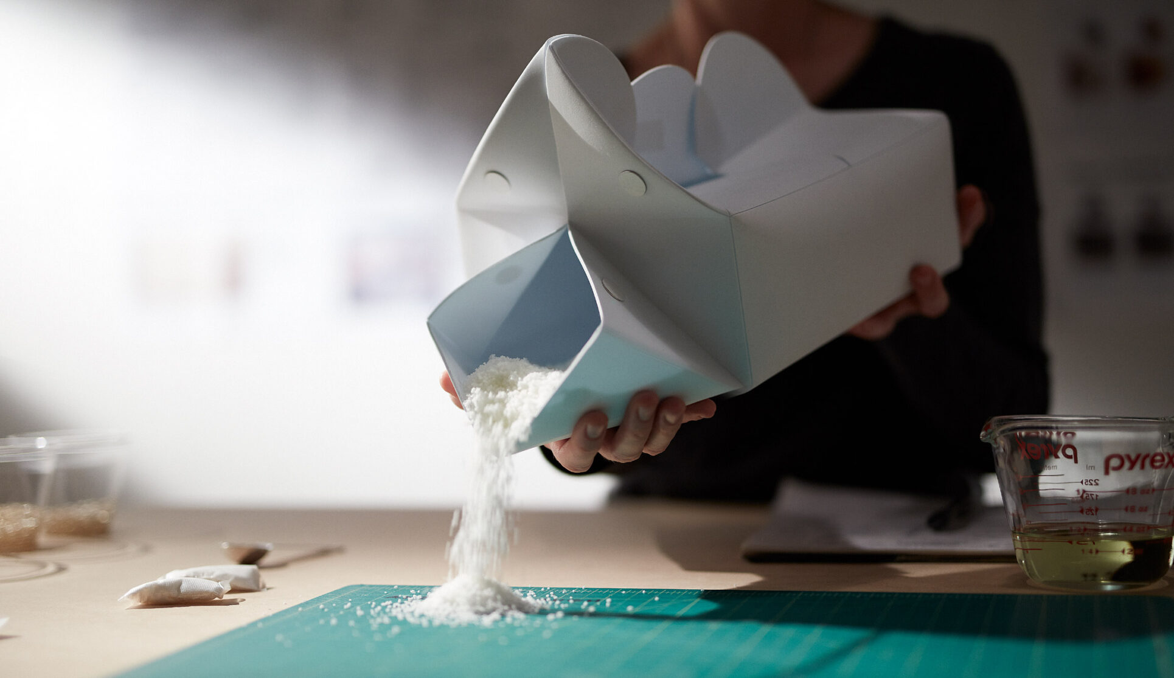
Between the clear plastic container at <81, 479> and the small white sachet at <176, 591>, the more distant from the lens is the clear plastic container.
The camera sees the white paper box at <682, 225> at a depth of 60.0cm.
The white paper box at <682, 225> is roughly 15.6cm across.
